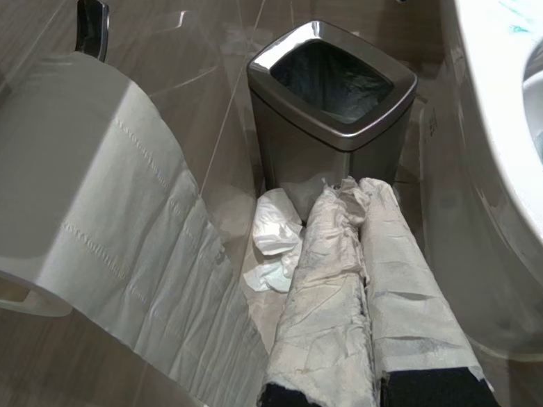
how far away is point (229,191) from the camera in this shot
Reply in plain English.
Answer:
About 74.2 centimeters.
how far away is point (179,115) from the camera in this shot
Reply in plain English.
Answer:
About 52.2 centimeters.
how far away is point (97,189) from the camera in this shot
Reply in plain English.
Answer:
About 19.1 centimeters.
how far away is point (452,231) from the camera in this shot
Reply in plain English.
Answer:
About 73.5 centimeters.
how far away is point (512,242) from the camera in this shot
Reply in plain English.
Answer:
About 39.9 centimeters.
